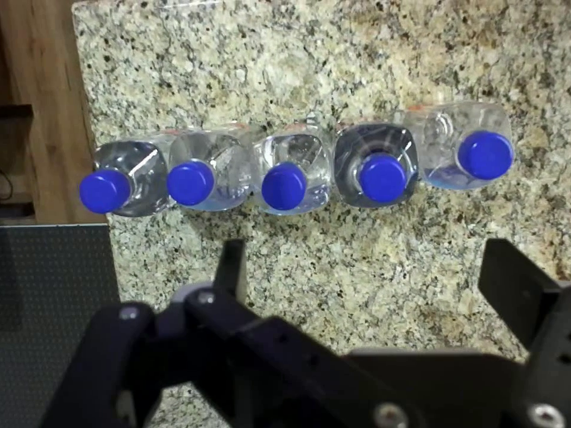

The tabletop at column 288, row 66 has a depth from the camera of 44.5 centimeters.
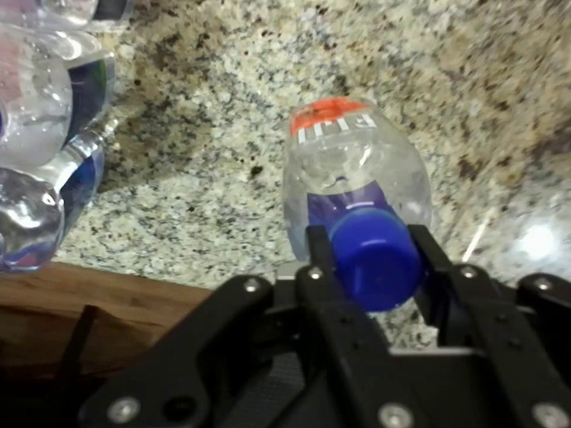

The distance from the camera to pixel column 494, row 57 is 35.8 centimeters.
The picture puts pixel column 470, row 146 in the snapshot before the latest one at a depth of 27.7 centimeters.
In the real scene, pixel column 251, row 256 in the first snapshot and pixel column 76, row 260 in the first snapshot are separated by 121.2 centimeters, point to point.
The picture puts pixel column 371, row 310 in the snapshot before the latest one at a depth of 50.7 centimeters.
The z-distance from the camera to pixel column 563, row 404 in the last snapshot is 7.0 centimeters.
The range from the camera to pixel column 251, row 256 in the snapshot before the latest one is 50.5 centimeters.
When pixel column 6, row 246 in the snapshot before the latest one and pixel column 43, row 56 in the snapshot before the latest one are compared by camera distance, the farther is pixel column 6, row 246 in the snapshot before the latest one.
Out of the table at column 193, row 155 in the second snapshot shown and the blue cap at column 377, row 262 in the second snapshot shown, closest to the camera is the blue cap.
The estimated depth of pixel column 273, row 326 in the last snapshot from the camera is 11.8 centimeters.
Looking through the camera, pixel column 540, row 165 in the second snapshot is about 29.9 centimeters away.
